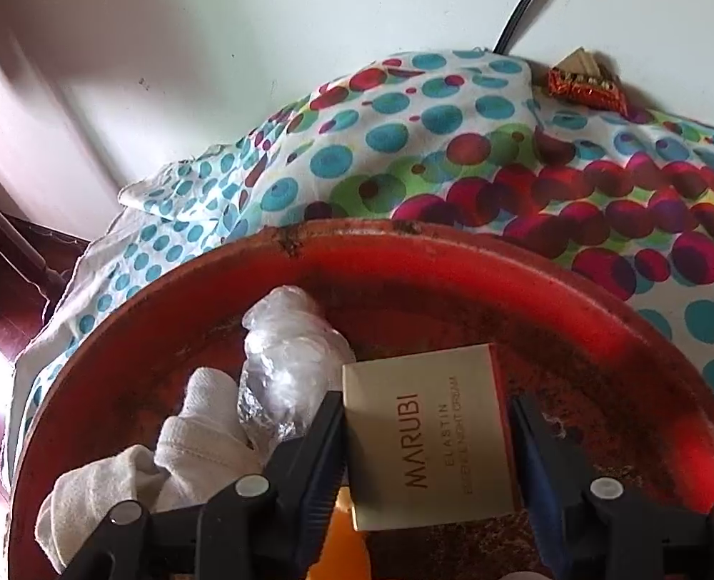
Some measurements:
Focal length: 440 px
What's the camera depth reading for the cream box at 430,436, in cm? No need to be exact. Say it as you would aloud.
Ten centimetres

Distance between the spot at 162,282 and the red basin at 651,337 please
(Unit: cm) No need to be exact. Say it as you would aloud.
Twenty-two centimetres

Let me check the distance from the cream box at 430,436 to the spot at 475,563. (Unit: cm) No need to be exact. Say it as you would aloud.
Eight centimetres

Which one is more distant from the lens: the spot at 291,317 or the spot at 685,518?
The spot at 291,317

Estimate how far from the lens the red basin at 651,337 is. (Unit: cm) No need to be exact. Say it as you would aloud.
Thirteen centimetres

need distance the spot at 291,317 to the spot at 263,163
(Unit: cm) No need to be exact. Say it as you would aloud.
Twenty centimetres

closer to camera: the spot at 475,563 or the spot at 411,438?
The spot at 411,438

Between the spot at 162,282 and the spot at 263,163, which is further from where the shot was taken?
The spot at 263,163

